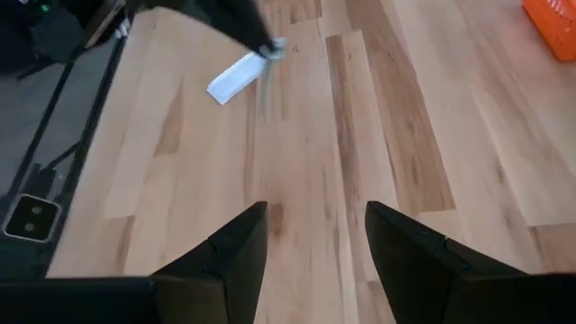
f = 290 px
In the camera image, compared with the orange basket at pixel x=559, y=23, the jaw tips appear lower.
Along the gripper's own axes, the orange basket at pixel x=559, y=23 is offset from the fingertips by 22 centimeters to the right, 8 centimeters up and 18 centimeters forward.
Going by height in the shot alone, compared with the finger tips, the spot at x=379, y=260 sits lower.
